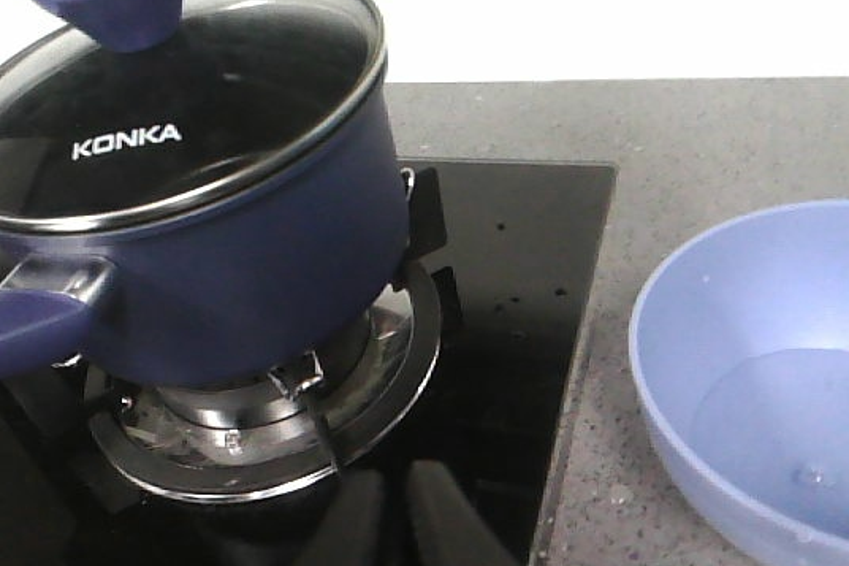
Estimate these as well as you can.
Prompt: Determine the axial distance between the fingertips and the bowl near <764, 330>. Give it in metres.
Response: 0.188 metres

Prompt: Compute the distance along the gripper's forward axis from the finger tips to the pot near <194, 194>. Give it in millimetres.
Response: 127 millimetres

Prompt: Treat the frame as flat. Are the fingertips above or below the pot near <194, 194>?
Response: below

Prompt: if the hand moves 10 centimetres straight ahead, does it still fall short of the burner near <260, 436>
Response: yep

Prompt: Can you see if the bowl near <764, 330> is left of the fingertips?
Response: nope

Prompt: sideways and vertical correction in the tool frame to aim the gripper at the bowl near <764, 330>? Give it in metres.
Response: 0.148 metres right; 0.045 metres down

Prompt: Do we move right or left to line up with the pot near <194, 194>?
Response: left

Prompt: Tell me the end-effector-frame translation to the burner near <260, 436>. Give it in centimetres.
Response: 5.8 centimetres left; 9.8 centimetres down; 20.0 centimetres forward

